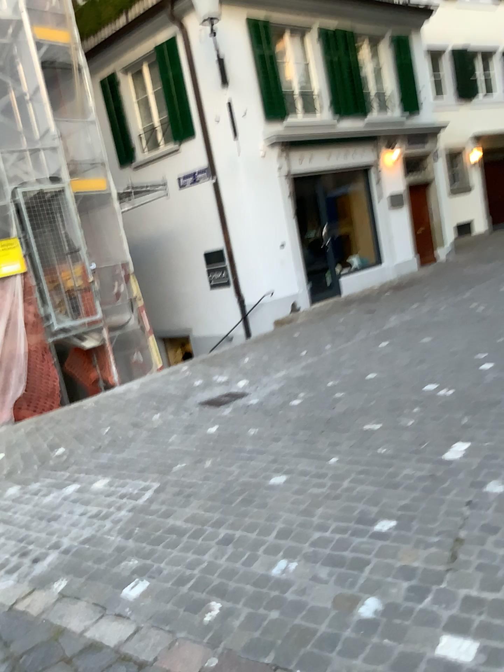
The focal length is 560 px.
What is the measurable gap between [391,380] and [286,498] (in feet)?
6.76

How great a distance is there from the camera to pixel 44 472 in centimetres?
425

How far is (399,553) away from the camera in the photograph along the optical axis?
7.55 feet

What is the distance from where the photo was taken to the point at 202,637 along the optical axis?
2.08 metres

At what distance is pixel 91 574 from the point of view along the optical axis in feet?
8.72

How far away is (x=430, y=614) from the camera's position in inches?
75.7

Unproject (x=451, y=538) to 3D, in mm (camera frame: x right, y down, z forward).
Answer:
(839, 876, 2330)

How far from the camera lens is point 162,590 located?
2.41 m

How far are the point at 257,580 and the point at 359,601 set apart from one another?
465 millimetres

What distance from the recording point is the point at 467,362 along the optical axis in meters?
4.75

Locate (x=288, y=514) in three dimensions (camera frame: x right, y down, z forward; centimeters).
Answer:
(19, 94, 282)

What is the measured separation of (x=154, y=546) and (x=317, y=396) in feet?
7.49

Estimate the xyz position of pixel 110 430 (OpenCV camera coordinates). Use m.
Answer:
(-1.24, 0.90, 4.92)

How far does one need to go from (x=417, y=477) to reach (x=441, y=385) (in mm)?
1564

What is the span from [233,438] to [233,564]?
168 cm

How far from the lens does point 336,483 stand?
3055mm

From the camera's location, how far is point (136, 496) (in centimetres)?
347
